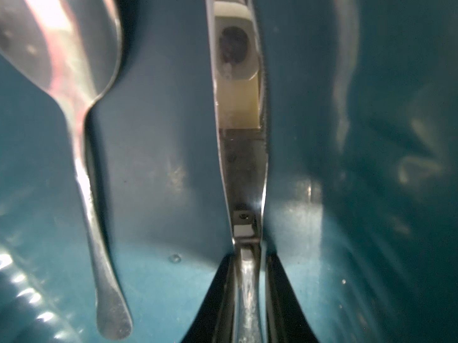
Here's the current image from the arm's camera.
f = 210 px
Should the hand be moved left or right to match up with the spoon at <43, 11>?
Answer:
Left.
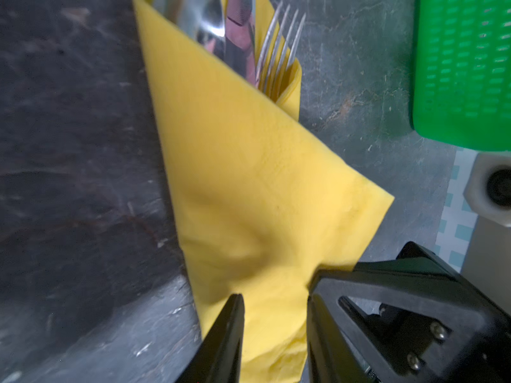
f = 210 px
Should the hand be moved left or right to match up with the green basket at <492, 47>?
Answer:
Right.
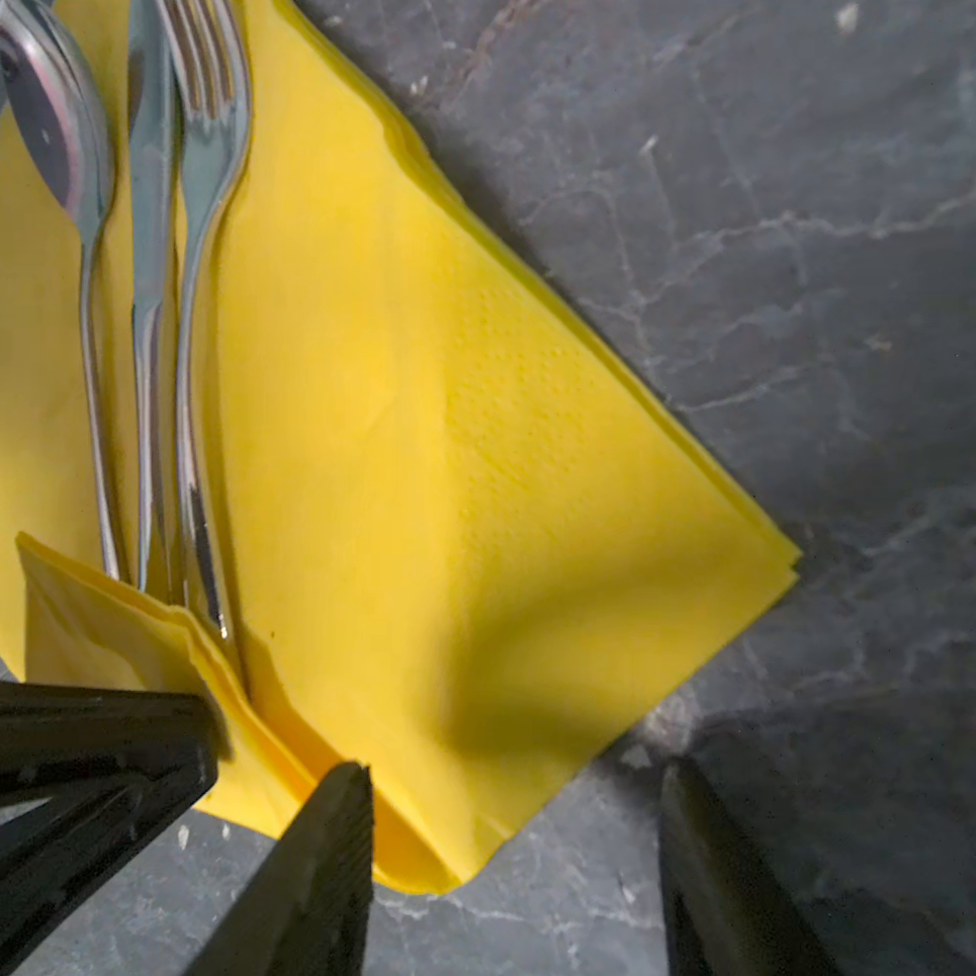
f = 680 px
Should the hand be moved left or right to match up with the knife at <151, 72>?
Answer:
Left.
